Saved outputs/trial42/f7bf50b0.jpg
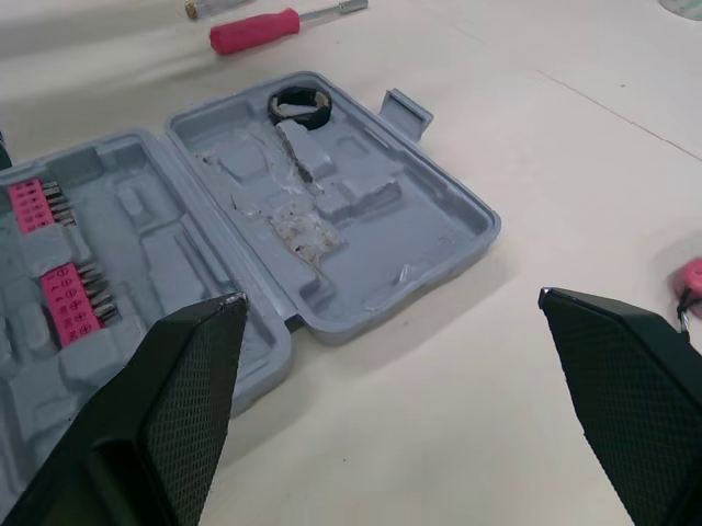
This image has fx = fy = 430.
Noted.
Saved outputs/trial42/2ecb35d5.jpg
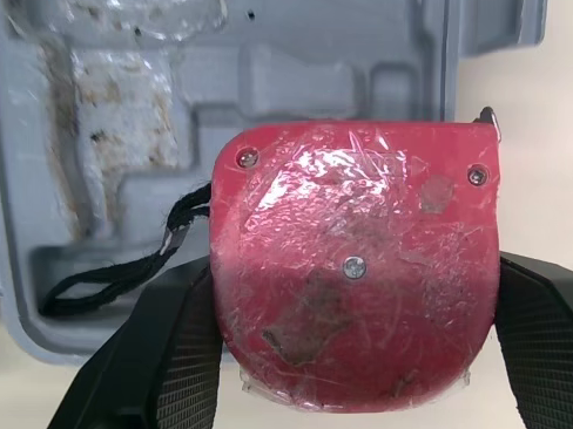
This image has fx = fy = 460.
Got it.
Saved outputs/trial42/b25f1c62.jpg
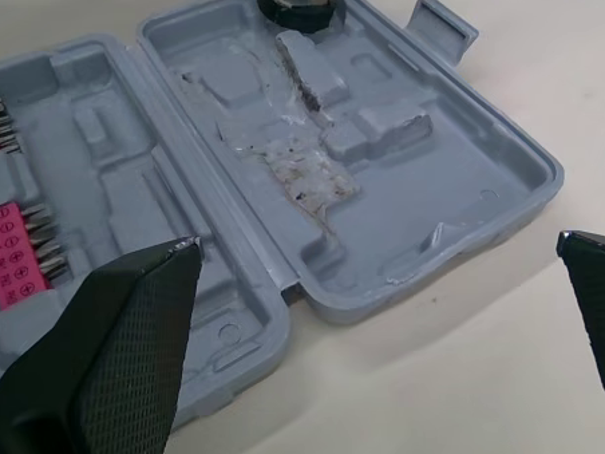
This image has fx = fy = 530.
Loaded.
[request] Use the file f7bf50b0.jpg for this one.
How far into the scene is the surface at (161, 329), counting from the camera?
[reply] Around 74 mm.
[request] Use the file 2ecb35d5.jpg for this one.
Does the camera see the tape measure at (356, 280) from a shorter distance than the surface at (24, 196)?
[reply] yep
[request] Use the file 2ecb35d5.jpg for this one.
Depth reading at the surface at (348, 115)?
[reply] The depth is 133 mm.
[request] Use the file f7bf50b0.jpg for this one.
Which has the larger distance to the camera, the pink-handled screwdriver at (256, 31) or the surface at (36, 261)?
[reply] The pink-handled screwdriver at (256, 31), by depth.
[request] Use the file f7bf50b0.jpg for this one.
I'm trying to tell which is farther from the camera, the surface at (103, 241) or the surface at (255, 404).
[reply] The surface at (103, 241), by depth.
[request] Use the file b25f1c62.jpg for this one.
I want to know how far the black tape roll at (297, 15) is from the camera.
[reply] 280 mm.
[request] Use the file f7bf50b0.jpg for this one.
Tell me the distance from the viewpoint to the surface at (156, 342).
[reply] Approximately 71 mm.
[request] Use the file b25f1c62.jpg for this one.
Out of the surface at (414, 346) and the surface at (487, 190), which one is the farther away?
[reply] Probably the surface at (487, 190).
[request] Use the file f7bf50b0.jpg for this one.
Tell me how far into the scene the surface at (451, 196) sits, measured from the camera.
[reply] 257 mm or so.
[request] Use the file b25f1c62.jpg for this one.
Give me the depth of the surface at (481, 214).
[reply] About 229 mm from the camera.
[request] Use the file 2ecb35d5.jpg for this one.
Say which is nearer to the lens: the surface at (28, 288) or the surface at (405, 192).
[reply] The surface at (405, 192) is the nearer one.
